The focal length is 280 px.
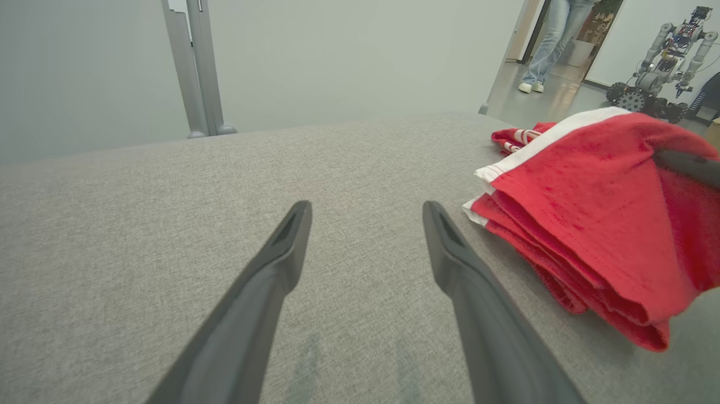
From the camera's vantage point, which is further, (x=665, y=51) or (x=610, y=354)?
(x=665, y=51)

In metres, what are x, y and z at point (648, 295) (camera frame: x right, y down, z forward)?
(0.164, 0.054, 0.151)

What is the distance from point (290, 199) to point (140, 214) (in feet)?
0.358

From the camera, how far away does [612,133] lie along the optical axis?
197mm

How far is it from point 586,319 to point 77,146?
0.772 metres

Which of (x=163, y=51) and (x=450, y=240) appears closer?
(x=450, y=240)

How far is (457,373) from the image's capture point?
0.484ft

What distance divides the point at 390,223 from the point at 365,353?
10.3cm

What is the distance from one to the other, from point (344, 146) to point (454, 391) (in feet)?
0.862

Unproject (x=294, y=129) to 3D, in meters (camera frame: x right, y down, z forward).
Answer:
(-0.091, -0.103, 0.385)

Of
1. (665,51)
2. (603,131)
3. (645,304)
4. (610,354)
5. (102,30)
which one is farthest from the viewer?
(665,51)

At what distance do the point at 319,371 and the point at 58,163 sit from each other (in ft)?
1.035

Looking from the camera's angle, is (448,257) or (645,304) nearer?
(448,257)

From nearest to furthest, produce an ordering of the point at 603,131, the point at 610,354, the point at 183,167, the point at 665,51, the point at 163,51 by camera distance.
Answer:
the point at 610,354, the point at 603,131, the point at 183,167, the point at 163,51, the point at 665,51

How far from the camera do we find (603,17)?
304.3cm

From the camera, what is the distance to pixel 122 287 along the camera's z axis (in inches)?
6.06

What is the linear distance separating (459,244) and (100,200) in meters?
0.263

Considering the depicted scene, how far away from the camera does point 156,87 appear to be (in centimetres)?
51.1

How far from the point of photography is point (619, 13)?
2.858 m

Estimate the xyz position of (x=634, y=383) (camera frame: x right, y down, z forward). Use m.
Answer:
(0.169, 0.113, 0.163)

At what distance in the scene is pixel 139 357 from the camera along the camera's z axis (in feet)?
0.424

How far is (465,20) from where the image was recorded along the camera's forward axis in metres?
0.804

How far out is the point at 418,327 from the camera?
0.534 ft
